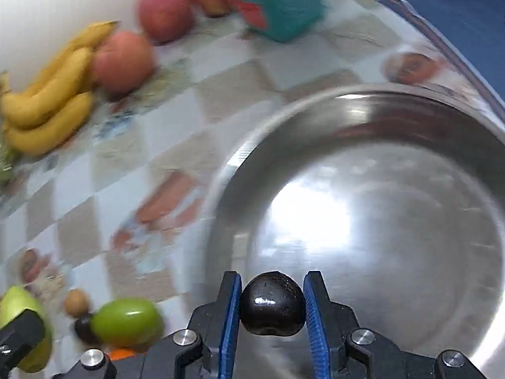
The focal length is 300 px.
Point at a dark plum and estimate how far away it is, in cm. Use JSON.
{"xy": [273, 304], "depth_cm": 11.3}
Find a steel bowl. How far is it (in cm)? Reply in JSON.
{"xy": [419, 184], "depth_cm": 19.4}
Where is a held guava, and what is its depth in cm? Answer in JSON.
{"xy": [17, 299], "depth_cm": 12.6}
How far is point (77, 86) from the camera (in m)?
0.29
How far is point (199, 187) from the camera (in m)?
0.24
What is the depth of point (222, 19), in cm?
32.4
